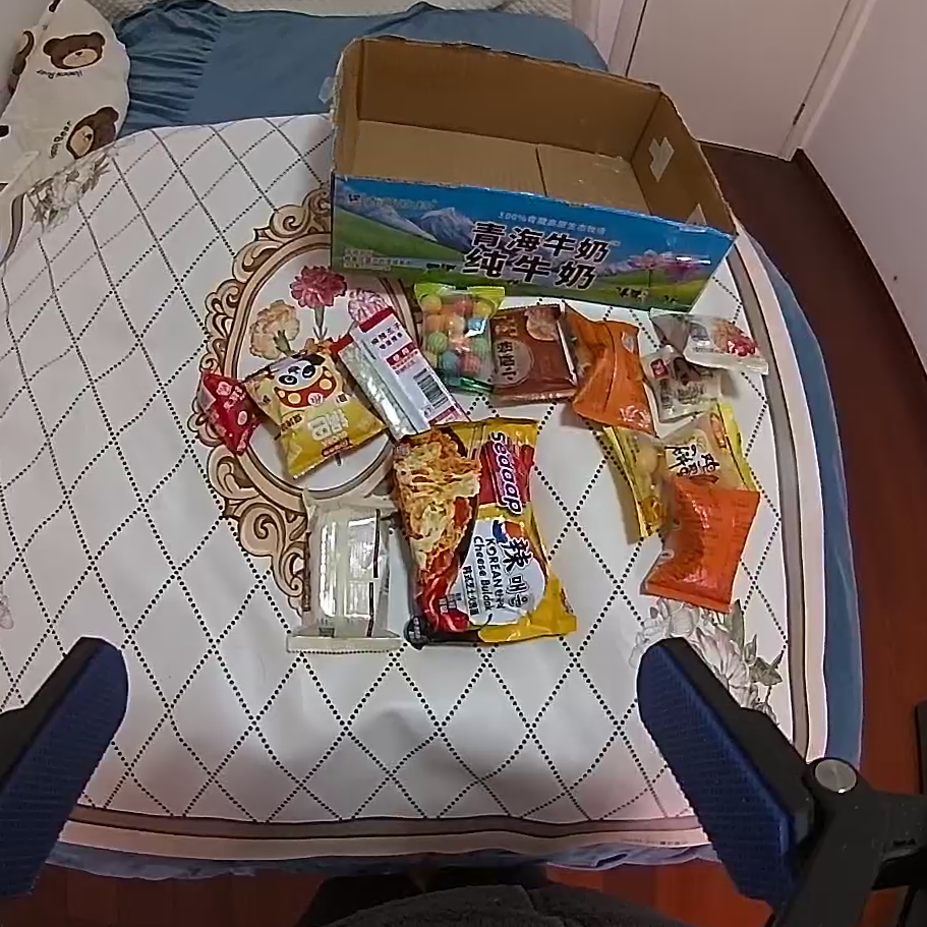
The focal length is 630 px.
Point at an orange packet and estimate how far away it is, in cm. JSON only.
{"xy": [615, 377], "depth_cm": 48.4}
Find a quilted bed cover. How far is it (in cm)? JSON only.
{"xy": [60, 481], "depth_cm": 46.3}
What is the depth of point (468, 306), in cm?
48.8
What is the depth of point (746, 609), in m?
0.458
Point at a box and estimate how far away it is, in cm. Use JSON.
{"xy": [478, 165], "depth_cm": 58.2}
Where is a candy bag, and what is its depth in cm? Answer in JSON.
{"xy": [484, 583], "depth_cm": 44.5}
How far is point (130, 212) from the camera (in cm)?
54.8
